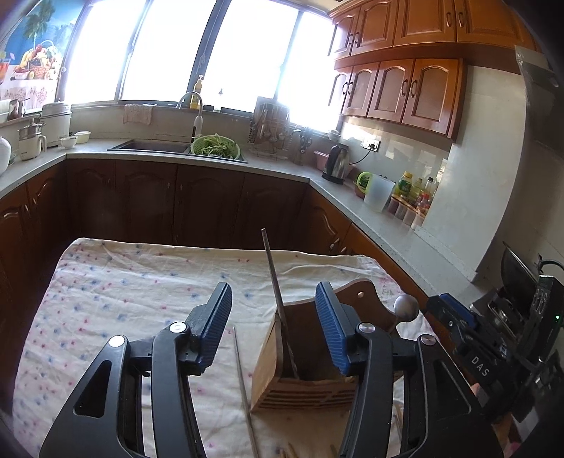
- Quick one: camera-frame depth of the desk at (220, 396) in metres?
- about 0.208 metres
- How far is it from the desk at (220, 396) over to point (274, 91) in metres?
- about 1.905 metres
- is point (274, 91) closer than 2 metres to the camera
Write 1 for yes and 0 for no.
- 1
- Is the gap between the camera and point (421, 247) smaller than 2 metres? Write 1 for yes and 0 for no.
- 1
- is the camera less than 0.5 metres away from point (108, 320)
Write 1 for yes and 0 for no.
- 1
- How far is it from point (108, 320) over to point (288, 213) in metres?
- about 1.109 metres
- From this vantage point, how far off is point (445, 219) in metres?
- about 0.690 metres
